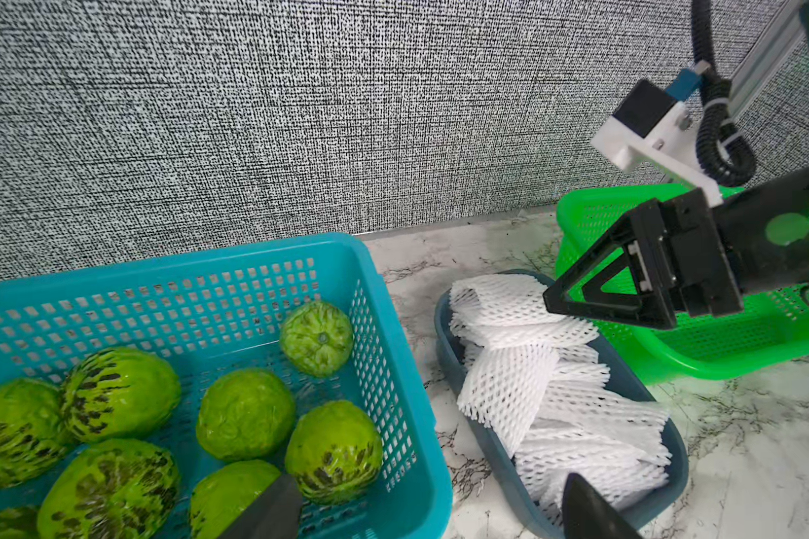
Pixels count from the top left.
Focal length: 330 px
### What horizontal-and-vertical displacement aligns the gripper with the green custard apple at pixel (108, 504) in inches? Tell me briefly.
Go 7.9 in to the left and 4.5 in down.

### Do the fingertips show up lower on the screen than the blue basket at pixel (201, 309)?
Yes.

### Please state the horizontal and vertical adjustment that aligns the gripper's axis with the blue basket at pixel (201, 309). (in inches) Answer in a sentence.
Move the gripper 8.2 in to the left and 2.3 in down.

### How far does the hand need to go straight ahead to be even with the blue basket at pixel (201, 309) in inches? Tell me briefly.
About 8.2 in, forward only.

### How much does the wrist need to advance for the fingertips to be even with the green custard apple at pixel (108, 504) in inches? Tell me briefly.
Looks like 2.8 in.

